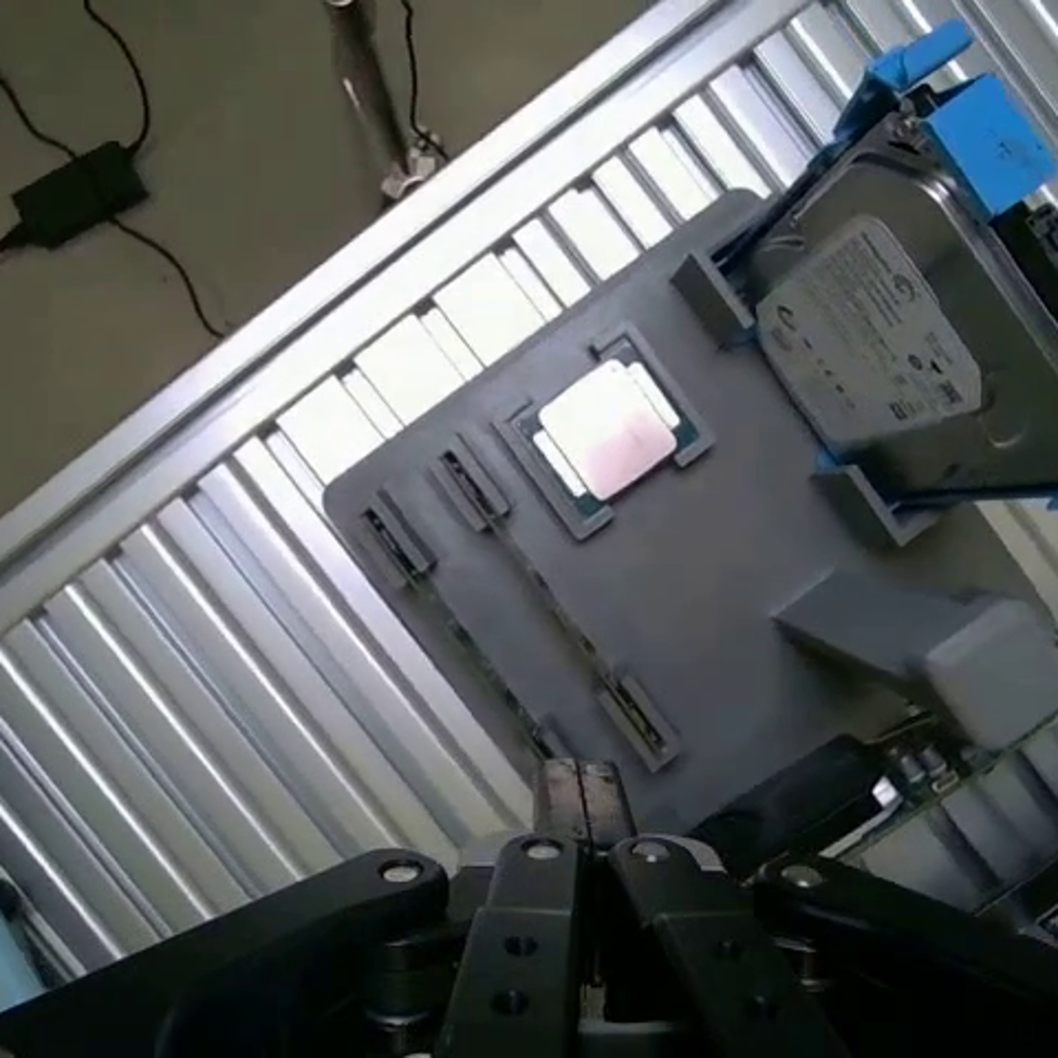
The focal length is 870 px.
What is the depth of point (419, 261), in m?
0.344
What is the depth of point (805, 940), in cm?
9.9
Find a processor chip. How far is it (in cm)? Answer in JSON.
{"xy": [607, 430], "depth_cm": 32.4}
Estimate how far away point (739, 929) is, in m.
0.088
